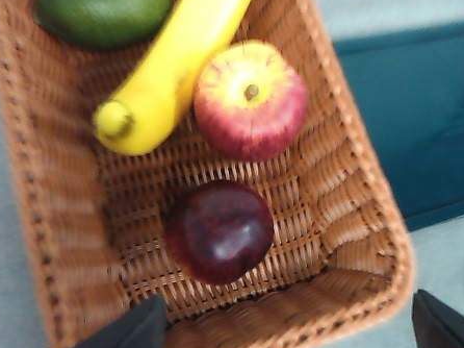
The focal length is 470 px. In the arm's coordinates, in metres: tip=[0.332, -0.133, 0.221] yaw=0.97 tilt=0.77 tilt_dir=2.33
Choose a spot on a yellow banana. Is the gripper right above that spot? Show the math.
Yellow banana: pixel (183, 42)
Going straight down, the gripper lands at: (243, 346)
Error right in the image ~ -0.043 m
Error up in the image ~ 0.178 m
Image right, in the arm's axes = (cos(yaw), sin(yaw)) = (cos(0.97), sin(0.97)) = (0.565, 0.825)
Image up, in the arm's axes = (-sin(yaw), cos(yaw)) = (-0.825, 0.565)
Move = error right * image right + error up * image up = -0.043 * (0.565, 0.825) + 0.178 * (-0.825, 0.565) = (-0.171, 0.065) m
New position = tip + move = (0.332, -0.133) + (-0.171, 0.065) = (0.161, -0.068) m
Distance to move = sqrt((-0.171)**2 + 0.065**2) = 0.183 m
Lined up (within 0.02 m)? 0.183 >= 0.02, so no
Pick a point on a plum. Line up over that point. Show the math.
Plum: pixel (217, 231)
Going straight down, the gripper lands at: (243, 346)
Error right in the image ~ -0.017 m
Error up in the image ~ 0.056 m
Image right, in the arm's axes = (cos(yaw), sin(yaw)) = (cos(0.97), sin(0.97)) = (0.565, 0.825)
Image up, in the arm's axes = (-sin(yaw), cos(yaw)) = (-0.825, 0.565)
Move = error right * image right + error up * image up = -0.017 * (0.565, 0.825) + 0.056 * (-0.825, 0.565) = (-0.056, 0.018) m
New position = tip + move = (0.332, -0.133) + (-0.056, 0.018) = (0.276, -0.115) m
Distance to move = sqrt((-0.056)**2 + 0.018**2) = 0.059 m
Lined up before moving (within 0.02 m)? 0.059 >= 0.02, so no
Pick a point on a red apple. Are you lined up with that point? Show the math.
Red apple: pixel (250, 100)
Going straight down, the gripper lands at: (243, 346)
Error right in the image ~ -0.002 m
Error up in the image ~ 0.133 m
Image right, in the arm's axes = (cos(yaw), sin(yaw)) = (cos(0.97), sin(0.97)) = (0.565, 0.825)
Image up, in the arm's axes = (-sin(yaw), cos(yaw)) = (-0.825, 0.565)
Move = error right * image right + error up * image up = -0.002 * (0.565, 0.825) + 0.133 * (-0.825, 0.565) = (-0.111, 0.073) m
New position = tip + move = (0.332, -0.133) + (-0.111, 0.073) = (0.221, -0.060) m
Distance to move = sqrt((-0.111)**2 + 0.073**2) = 0.133 m
Lined up (within 0.02 m)? 0.133 >= 0.02, so no
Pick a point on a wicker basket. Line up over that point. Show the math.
Wicker basket: pixel (366, 203)
Going straight down, the gripper lands at: (243, 346)
Error right in the image ~ 0.072 m
Error up in the image ~ 0.084 m
Image right, in the arm's axes = (cos(yaw), sin(yaw)) = (cos(0.97), sin(0.97)) = (0.565, 0.825)
Image up, in the arm's axes = (-sin(yaw), cos(yaw)) = (-0.825, 0.565)
Move = error right * image right + error up * image up = 0.072 * (0.565, 0.825) + 0.084 * (-0.825, 0.565) = (-0.029, 0.107) m
New position = tip + move = (0.332, -0.133) + (-0.029, 0.107) = (0.303, -0.026) m
Distance to move = sqrt((-0.029)**2 + 0.107**2) = 0.111 m
Lined up before moving (within 0.02 m)? 0.111 >= 0.02, so no
